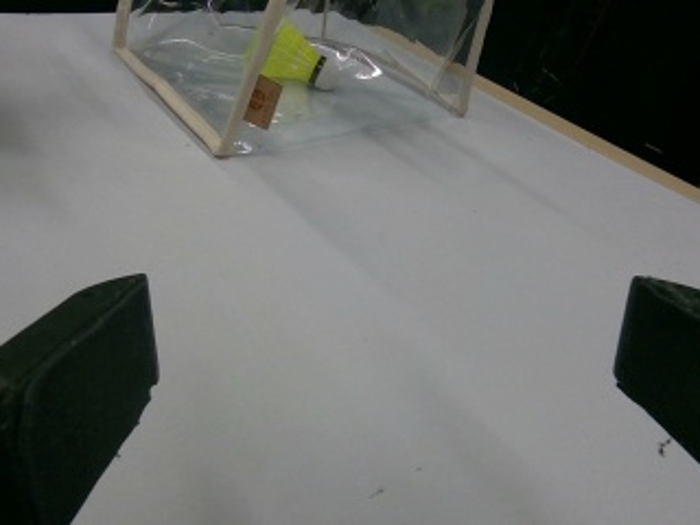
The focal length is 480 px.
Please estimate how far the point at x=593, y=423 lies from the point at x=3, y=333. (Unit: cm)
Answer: 25.2 cm
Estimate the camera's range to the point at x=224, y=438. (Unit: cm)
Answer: 17.5 cm
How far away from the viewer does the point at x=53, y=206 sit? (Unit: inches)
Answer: 10.0 in
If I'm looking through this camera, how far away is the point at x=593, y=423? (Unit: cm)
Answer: 20.9 cm
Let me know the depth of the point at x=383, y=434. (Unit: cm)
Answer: 18.8 cm
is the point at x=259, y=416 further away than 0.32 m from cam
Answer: No
